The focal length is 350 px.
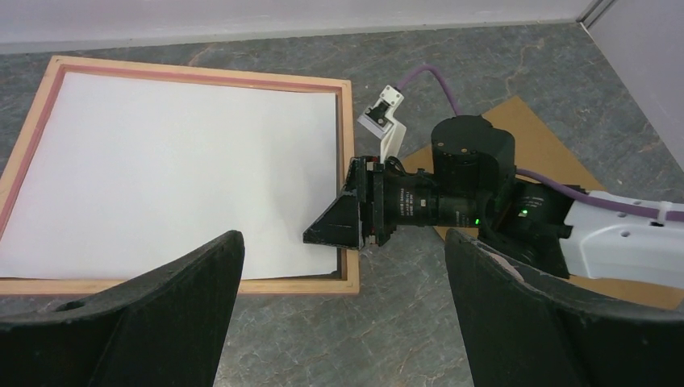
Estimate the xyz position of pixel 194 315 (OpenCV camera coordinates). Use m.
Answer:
(-0.045, 0.035, 0.101)

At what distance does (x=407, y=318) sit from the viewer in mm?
446

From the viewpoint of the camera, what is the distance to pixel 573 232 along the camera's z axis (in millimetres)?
282

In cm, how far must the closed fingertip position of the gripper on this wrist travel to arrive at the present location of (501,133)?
21.4

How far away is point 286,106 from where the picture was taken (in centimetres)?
54.7

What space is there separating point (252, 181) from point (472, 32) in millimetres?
527

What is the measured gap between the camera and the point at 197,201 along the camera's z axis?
46.4 cm

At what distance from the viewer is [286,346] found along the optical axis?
41.1 cm

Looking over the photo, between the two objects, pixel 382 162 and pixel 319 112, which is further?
pixel 319 112

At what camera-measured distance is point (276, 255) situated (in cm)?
45.1

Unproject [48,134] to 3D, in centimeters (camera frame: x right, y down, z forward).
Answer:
(-40.5, -8.2, 46.8)

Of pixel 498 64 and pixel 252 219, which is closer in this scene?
pixel 252 219

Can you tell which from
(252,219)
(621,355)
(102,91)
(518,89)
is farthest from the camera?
(518,89)

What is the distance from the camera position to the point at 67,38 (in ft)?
1.77

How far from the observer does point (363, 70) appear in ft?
1.98

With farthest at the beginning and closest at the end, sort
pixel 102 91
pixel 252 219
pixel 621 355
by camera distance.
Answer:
1. pixel 102 91
2. pixel 252 219
3. pixel 621 355

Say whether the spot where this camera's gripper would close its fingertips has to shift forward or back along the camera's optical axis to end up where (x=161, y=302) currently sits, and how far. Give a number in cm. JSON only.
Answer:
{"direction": "back", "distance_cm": 6.6}

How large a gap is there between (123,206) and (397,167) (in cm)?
35.1

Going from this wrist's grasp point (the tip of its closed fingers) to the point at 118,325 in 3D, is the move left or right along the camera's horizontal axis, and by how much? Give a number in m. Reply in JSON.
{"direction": "left", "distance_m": 0.043}

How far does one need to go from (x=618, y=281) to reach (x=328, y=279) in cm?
43.2

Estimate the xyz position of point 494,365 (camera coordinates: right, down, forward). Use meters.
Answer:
(0.043, 0.050, 0.101)

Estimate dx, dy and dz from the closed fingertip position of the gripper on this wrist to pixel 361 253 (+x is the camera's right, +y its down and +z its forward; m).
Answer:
(0.021, 0.061, 0.322)

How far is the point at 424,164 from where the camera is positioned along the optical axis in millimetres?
544

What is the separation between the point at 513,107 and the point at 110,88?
656mm

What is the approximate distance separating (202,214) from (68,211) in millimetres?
160

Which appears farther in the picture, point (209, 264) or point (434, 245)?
point (434, 245)

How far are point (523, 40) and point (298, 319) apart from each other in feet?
2.26
